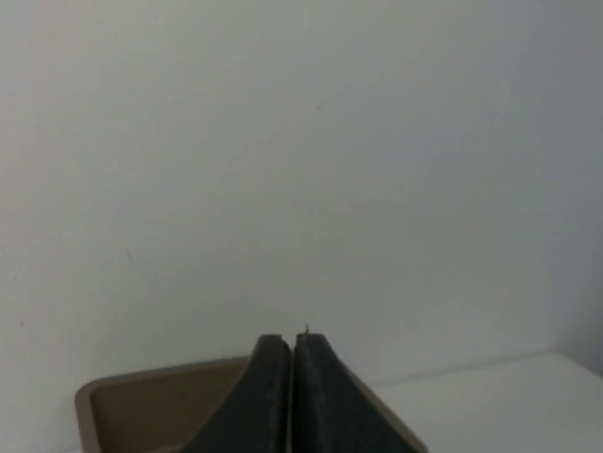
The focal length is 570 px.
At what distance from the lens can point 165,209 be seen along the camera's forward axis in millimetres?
548

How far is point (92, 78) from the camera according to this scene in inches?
18.71

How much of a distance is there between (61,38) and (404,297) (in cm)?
48.3

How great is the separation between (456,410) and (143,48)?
0.551 m

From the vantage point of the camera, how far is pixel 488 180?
716 millimetres

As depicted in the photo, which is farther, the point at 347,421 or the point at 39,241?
the point at 39,241

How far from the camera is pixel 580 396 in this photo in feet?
2.551

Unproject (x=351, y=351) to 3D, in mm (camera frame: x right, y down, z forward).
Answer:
(63, 157, 714)

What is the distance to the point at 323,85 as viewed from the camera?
574mm

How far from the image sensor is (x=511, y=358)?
849 millimetres

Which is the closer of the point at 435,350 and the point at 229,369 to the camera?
the point at 229,369

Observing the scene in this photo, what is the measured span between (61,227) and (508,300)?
600 mm

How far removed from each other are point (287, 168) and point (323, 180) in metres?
0.046

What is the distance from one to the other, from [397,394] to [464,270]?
0.181 m

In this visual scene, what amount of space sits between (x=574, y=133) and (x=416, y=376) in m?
0.379

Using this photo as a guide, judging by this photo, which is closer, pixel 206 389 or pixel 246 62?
pixel 246 62

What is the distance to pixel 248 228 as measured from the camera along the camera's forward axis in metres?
0.594

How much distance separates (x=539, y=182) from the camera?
2.485 ft

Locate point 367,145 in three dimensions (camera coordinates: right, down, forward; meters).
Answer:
(0.071, -0.089, 0.621)

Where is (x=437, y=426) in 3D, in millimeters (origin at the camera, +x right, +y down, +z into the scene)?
(161, 237, 677)

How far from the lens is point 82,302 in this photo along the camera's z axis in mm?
544

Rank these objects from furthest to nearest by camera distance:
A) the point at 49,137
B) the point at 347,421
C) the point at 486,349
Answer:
the point at 486,349 > the point at 49,137 > the point at 347,421

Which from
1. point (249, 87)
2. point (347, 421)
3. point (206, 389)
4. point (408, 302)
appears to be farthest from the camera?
point (408, 302)
